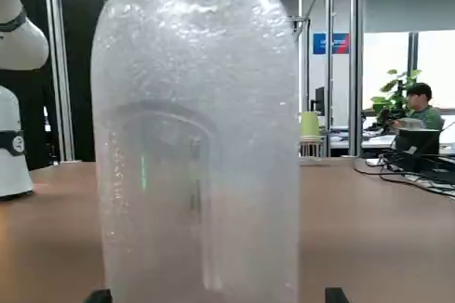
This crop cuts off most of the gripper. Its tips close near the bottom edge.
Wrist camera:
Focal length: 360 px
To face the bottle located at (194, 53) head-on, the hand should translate 0.7 cm to the left and 9.5 cm up.
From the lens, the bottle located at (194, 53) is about 11.8 cm away.
